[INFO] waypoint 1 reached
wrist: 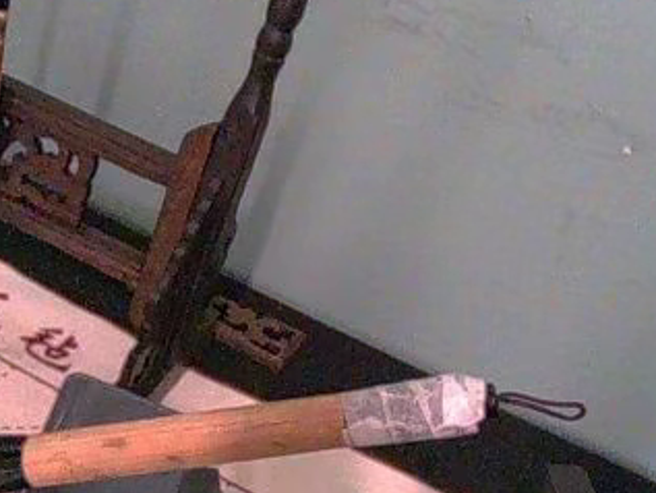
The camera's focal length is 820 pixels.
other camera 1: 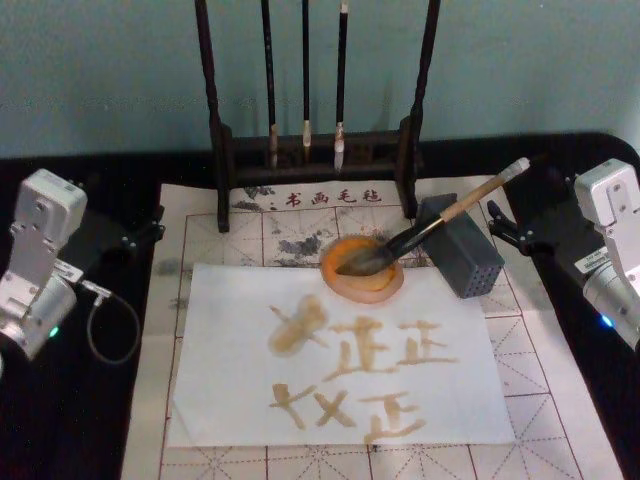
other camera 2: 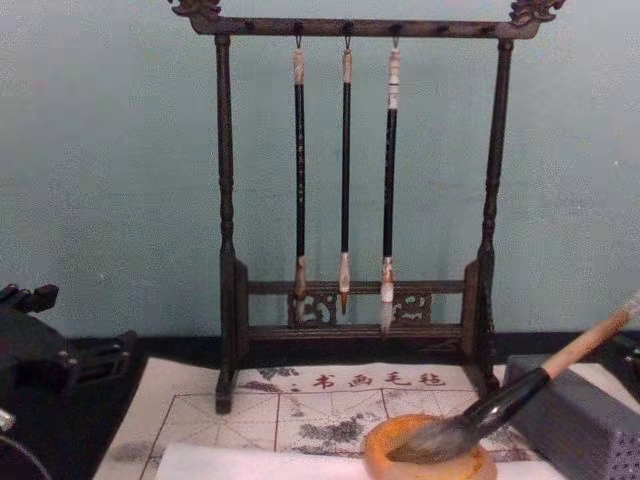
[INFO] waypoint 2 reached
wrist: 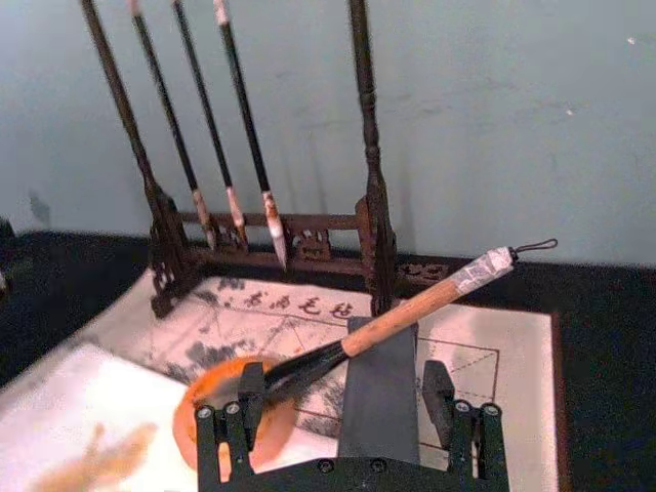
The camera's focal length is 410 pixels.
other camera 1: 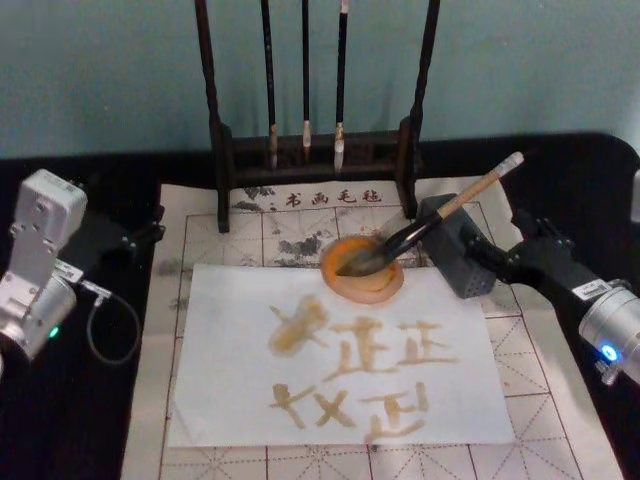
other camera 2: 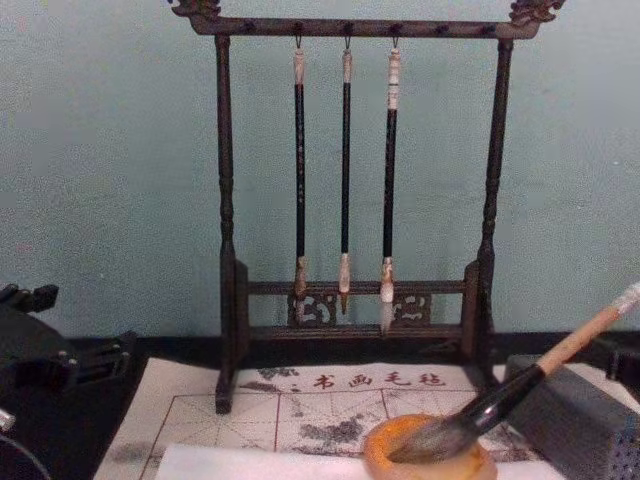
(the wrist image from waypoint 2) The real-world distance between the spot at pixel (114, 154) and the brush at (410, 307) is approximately 57.5 centimeters.
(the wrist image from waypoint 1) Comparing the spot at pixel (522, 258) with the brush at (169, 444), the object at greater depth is the spot at pixel (522, 258).
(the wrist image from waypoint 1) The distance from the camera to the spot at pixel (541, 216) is 40.6 centimeters.
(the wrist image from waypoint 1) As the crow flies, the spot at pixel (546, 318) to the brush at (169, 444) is 27.3 centimeters.
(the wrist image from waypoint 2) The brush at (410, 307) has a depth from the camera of 23.7 centimeters.
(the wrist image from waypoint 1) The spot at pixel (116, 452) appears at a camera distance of 20.1 centimeters.
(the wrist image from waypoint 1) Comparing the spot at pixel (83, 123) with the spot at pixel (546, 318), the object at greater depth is the spot at pixel (546, 318).
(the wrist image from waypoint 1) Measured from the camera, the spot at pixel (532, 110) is 38.8 centimeters away.
